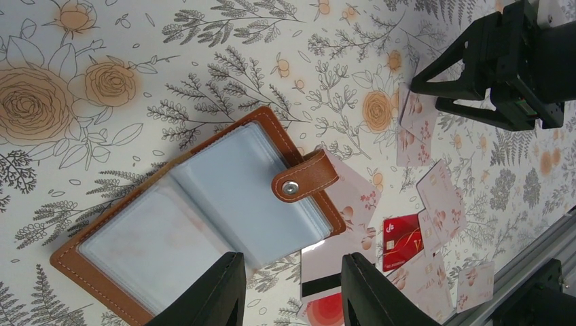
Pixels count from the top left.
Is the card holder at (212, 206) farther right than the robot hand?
no

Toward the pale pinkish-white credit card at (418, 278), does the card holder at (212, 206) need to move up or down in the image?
down

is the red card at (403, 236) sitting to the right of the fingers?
yes

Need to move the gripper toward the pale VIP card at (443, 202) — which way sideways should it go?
right

